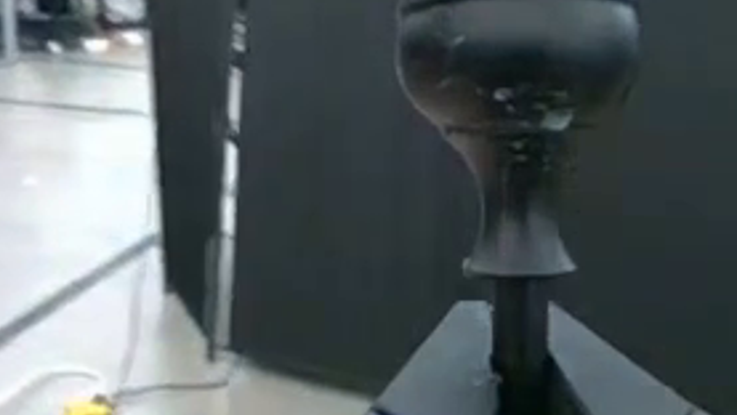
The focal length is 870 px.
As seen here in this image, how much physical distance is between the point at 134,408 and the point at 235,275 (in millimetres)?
428

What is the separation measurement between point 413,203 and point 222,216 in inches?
24.62

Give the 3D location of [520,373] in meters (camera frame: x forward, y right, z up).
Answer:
(0.089, 0.016, -0.017)

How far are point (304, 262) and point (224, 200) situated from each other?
318mm

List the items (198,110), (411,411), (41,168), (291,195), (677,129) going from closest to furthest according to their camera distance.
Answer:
(411,411) < (677,129) < (291,195) < (198,110) < (41,168)

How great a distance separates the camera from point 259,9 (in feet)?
7.00

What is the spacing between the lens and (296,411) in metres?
2.21

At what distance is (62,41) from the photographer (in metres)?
5.93

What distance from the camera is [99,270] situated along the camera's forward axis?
3007 mm

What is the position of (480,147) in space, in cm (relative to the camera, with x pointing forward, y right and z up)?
(9.2, 1.2, 0.6)

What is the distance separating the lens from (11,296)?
109.93 inches

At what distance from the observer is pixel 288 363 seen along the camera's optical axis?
237.1 centimetres

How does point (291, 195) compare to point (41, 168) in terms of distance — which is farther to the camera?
point (41, 168)

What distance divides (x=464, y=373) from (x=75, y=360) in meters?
2.51

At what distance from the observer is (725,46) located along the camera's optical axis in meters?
1.80

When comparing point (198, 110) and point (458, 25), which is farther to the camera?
point (198, 110)

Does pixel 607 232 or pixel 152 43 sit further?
pixel 152 43

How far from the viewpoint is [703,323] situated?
2.04 meters

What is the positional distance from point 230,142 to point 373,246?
510mm

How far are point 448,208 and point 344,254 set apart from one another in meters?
0.32

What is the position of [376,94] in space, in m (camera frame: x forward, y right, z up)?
(2.024, 0.021, 0.267)

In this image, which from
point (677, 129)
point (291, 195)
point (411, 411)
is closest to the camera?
point (411, 411)

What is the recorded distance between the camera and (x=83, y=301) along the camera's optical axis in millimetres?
2768
